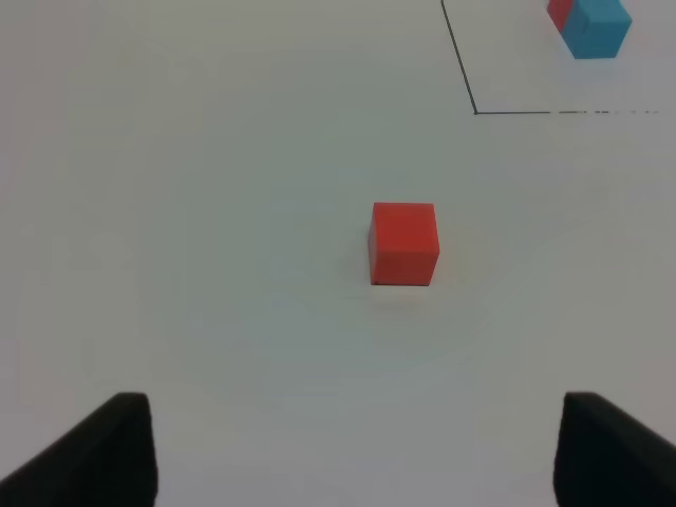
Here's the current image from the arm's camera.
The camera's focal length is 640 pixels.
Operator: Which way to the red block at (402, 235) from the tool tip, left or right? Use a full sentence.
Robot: To grasp the red block at (402, 235), the jaws have to slide right.
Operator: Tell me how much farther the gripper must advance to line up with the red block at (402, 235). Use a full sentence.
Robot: Depth-wise, along the approach, the red block at (402, 235) lies in front of the fingers by 24.9 centimetres.
